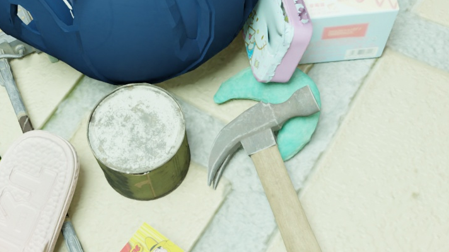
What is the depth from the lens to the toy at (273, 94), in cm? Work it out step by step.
Edges: (230, 77), (308, 143)
Real size across the view ≈ 10.1 cm
Size in pixels = √((308 - 230)² + (143 - 77)²) = 102 px
Focal length ≈ 580 px
Depth = focal length · real size / size in pixels = 580 · 10.1 / 102 = 57.4 cm
